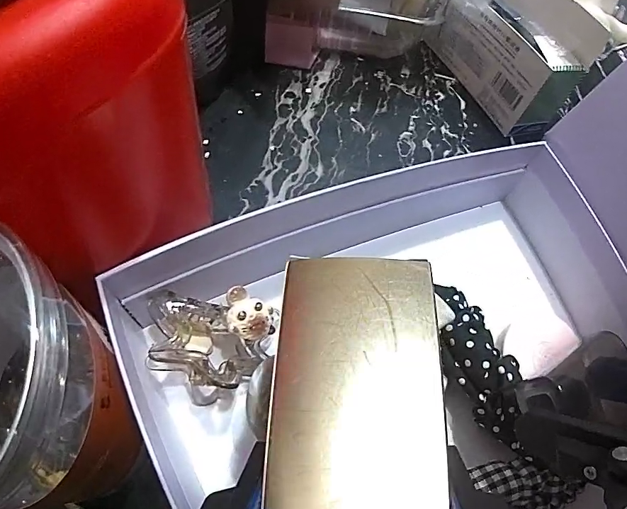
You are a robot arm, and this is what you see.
the spot at pixel 433,357 camera depth ... 0.11 m
the spot at pixel 397,93 range from camera ... 0.29 m
the spot at pixel 86,40 distance from lens ... 0.08 m
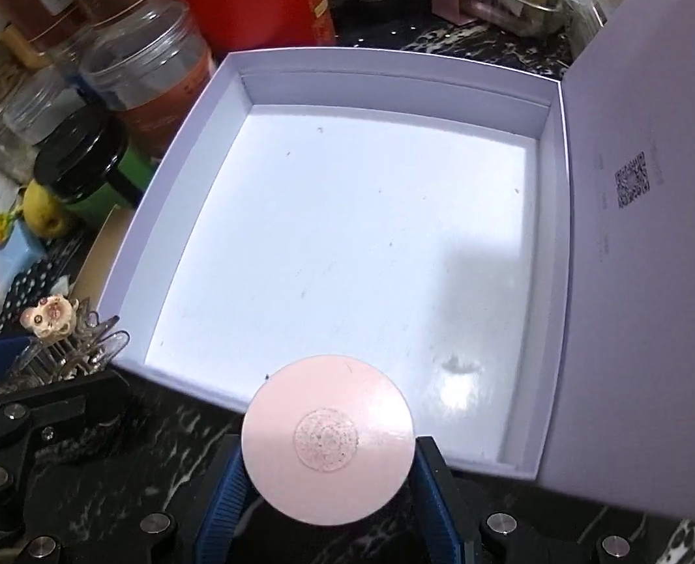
the spot at pixel 98,284 camera depth ... 0.21 m
the spot at pixel 32,398 range from camera ... 0.09 m
the spot at pixel 323,133 distance from lens ... 0.27 m
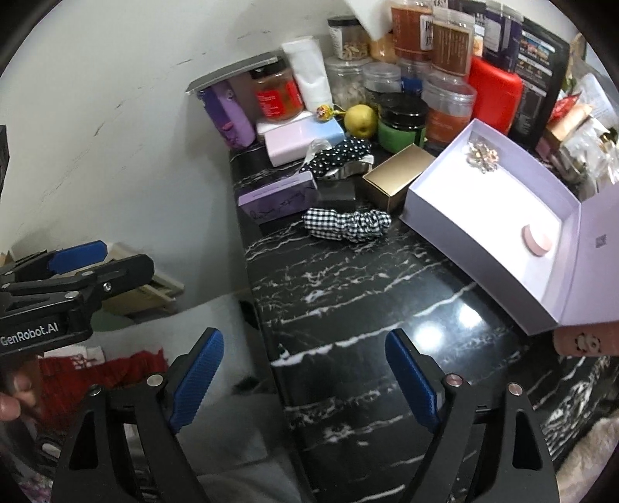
the spot at pixel 286,396 camera depth ... 0.22 m
the spot at pixel 278,165 range from camera ... 0.34 m
the spot at pixel 317,222 distance from lens ... 0.25 m
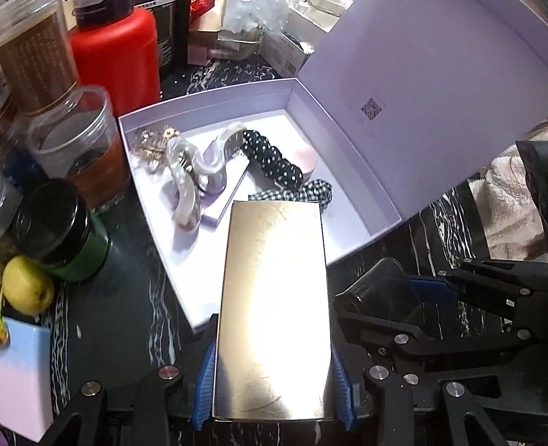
the spot at pixel 347,372 camera depth ... 0.07 m
the spot at pixel 384,163 range from camera ... 0.25 m
the spot at pixel 195,216 distance from lens ... 0.22 m
